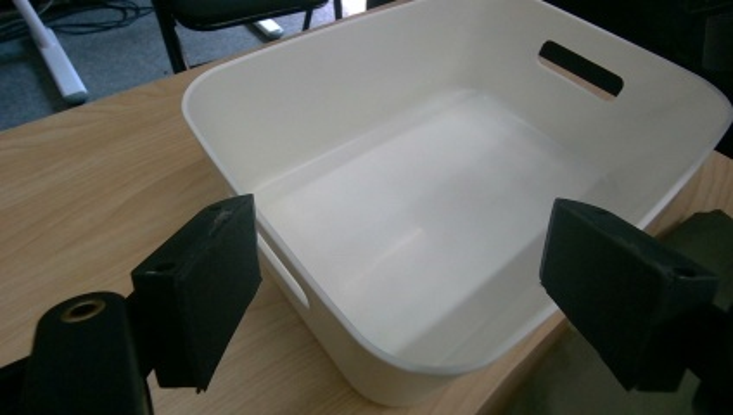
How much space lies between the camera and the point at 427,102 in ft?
1.12

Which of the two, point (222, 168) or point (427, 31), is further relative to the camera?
point (427, 31)

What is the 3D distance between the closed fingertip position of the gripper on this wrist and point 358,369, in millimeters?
69

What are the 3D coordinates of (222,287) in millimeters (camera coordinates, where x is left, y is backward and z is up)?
(30, -78, -17)

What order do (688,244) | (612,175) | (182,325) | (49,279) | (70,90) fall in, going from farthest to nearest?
1. (70,90)
2. (612,175)
3. (688,244)
4. (49,279)
5. (182,325)

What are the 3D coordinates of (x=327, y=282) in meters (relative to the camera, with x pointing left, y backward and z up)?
(0.023, -0.233, -0.047)

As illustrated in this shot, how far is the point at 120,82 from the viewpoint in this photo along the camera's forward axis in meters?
1.33

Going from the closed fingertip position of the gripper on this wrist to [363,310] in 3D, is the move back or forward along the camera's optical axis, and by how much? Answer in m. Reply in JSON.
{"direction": "forward", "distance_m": 0.111}

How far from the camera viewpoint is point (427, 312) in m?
0.23

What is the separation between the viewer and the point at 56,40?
4.574 feet

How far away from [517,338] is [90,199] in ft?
0.94

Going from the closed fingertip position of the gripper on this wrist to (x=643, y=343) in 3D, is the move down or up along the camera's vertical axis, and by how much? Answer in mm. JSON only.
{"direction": "down", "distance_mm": 18}

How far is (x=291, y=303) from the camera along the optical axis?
0.22m

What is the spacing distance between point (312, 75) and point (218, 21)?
696 millimetres

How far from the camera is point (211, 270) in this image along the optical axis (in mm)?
74

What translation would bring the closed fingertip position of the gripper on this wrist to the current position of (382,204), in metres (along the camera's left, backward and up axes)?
(-0.003, -0.161, 0.008)

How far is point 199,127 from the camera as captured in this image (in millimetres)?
198

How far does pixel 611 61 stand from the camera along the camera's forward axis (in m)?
0.26

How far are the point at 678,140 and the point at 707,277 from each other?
0.774ft

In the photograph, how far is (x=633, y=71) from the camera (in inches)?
9.98

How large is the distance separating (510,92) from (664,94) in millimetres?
118

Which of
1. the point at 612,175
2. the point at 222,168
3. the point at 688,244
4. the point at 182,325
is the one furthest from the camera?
the point at 612,175

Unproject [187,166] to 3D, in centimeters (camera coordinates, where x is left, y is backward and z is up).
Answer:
(13.6, -28.6, 3.1)

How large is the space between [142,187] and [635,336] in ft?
0.97

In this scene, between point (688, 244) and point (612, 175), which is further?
point (612, 175)

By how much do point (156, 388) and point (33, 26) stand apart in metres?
1.71

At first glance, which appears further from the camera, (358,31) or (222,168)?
(358,31)
